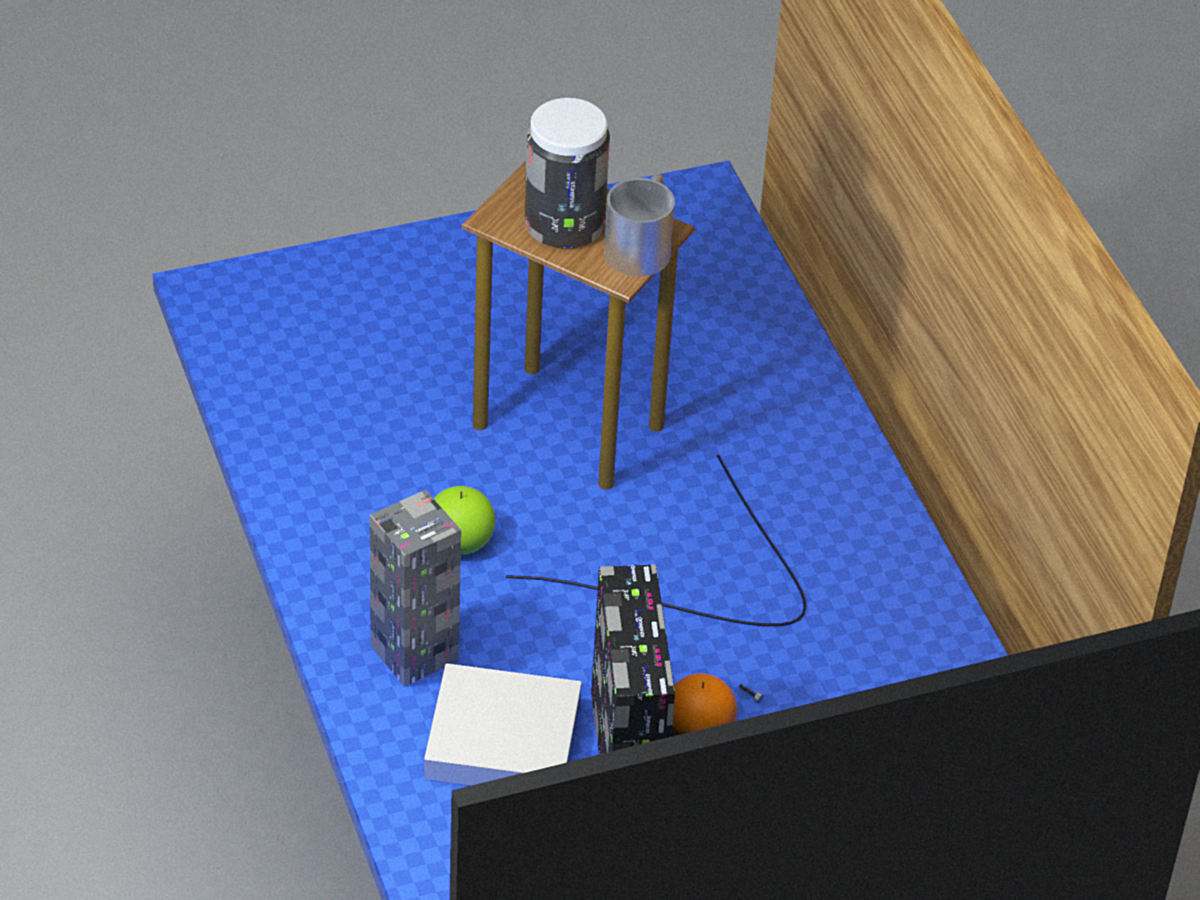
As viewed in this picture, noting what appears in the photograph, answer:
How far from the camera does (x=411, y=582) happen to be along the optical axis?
140.39 inches

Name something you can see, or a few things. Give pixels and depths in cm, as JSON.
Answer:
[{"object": "box", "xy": [499, 724], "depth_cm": 360.3}]

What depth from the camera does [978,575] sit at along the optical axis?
3940 mm

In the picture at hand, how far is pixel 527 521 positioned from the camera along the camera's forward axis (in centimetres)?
385.8

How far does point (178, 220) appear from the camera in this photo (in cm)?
534.1

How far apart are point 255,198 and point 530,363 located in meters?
1.477

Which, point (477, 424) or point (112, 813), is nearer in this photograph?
point (477, 424)

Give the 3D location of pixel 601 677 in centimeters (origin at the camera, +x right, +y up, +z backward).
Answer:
(0.2, -23.7, -355.9)

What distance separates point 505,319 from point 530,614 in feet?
1.554

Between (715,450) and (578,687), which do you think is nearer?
(578,687)

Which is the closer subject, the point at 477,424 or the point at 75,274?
the point at 477,424

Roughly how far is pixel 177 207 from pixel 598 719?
1.987 meters

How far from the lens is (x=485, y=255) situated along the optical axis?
12.344 feet

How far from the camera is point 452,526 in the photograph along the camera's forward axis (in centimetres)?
356.1

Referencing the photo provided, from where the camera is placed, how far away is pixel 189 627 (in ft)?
15.579

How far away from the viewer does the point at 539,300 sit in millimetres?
3944

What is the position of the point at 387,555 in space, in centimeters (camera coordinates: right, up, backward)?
(-22.2, -11.0, -357.0)

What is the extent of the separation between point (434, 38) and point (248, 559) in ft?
3.970
